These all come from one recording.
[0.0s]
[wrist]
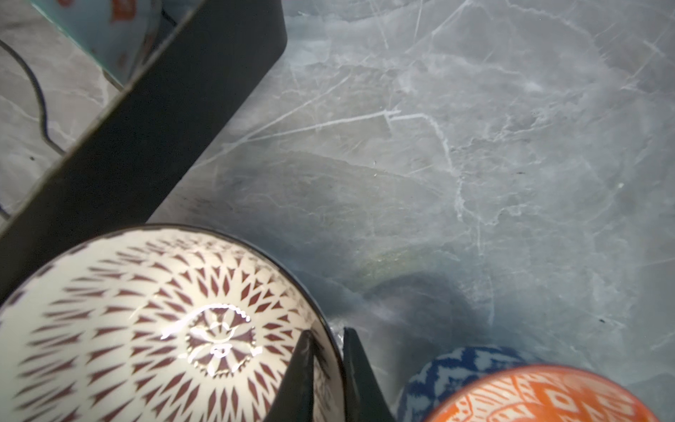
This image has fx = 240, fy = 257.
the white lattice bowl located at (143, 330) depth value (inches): 4.3
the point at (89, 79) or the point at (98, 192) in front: point at (98, 192)
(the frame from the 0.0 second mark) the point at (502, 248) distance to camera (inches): 5.6
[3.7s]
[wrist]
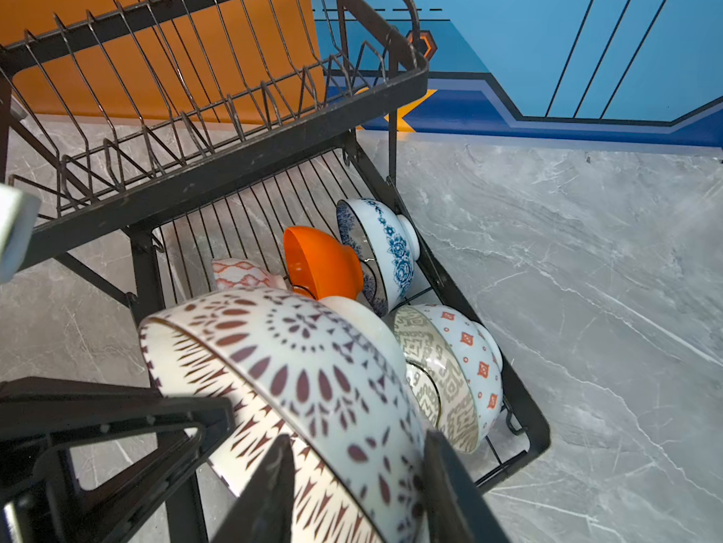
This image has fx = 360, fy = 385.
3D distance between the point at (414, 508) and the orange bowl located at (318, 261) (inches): 9.1
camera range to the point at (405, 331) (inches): 11.3
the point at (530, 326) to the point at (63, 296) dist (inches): 22.0
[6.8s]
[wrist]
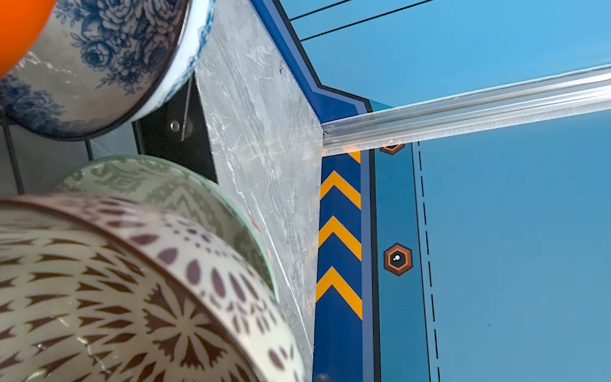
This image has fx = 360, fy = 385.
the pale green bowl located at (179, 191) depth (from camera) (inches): 5.6
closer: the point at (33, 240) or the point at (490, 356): point at (33, 240)
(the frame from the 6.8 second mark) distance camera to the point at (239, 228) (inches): 5.4
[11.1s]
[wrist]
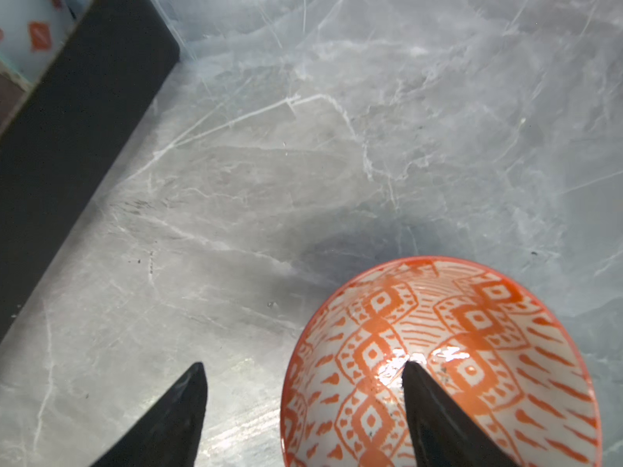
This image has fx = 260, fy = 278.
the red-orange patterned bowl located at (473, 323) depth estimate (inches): 5.3
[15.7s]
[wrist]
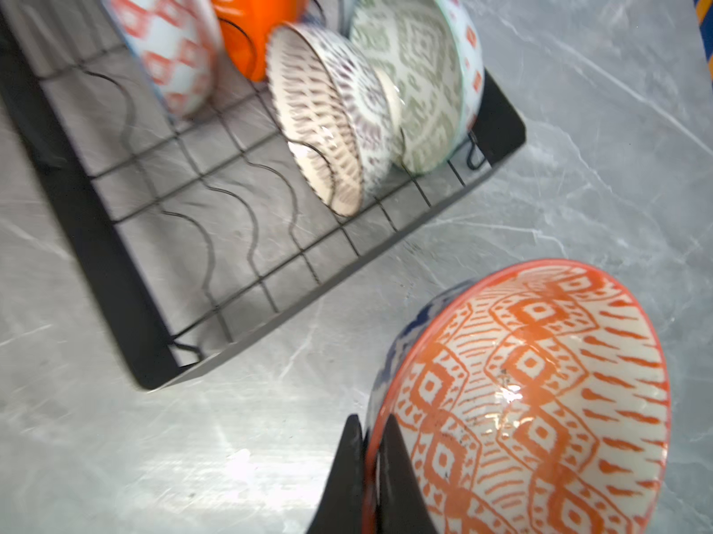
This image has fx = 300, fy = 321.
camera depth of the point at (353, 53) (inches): 6.3
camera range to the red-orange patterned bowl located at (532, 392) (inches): 5.3
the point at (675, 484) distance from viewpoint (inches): 9.4
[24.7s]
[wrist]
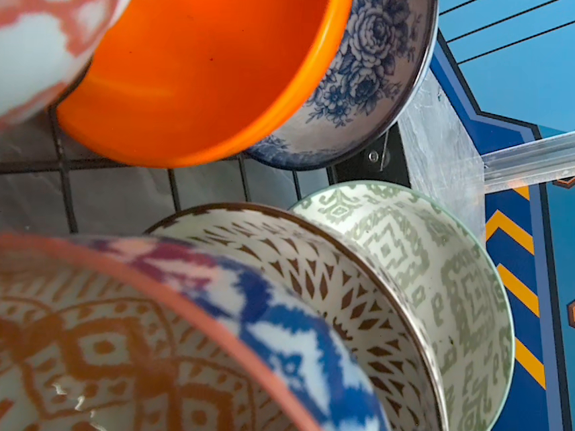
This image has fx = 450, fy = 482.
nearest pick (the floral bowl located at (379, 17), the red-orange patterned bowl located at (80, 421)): red-orange patterned bowl
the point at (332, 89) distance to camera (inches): 9.0
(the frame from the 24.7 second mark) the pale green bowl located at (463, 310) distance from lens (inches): 7.5
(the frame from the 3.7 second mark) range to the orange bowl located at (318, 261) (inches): 12.3
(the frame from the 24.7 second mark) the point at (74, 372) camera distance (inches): 5.2
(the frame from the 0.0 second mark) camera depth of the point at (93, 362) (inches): 3.8
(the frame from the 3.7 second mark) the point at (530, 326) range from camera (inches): 15.4
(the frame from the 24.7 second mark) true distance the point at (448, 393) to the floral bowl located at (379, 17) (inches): 6.6
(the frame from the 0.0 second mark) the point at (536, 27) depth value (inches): 5.5
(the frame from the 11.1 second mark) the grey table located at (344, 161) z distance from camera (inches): 6.4
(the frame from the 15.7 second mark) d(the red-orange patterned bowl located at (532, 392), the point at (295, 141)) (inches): 8.8
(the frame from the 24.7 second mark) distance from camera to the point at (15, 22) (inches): 2.8
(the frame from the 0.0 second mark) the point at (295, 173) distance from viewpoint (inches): 5.2
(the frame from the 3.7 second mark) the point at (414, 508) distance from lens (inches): 3.7
